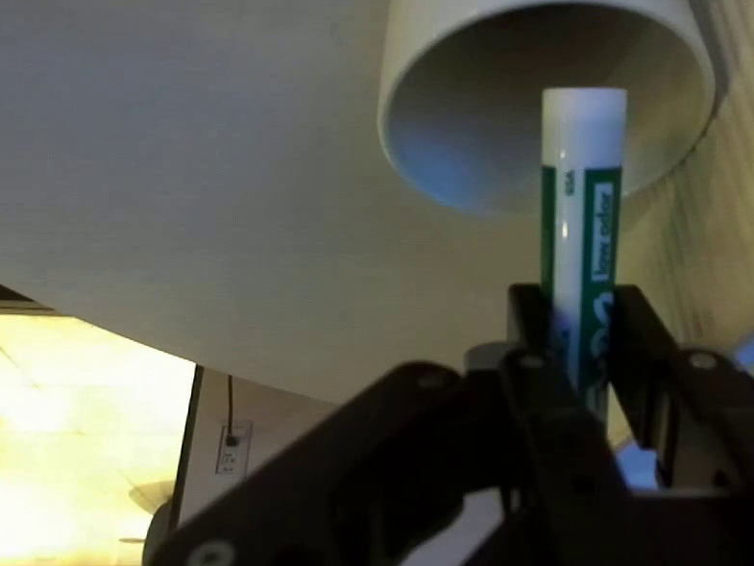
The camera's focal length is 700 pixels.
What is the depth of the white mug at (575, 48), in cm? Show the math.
Physical span ≈ 7.2 cm
Opposite edges: (384, 48), (705, 48)
Span in pixels = 705 - 384 = 321 px
Distance = focal length · physical span / span in pixels = 700 · 7.2 / 321 = 15.7 cm
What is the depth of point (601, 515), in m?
0.082
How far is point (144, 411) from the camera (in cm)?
271.5
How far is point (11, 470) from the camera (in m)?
3.159
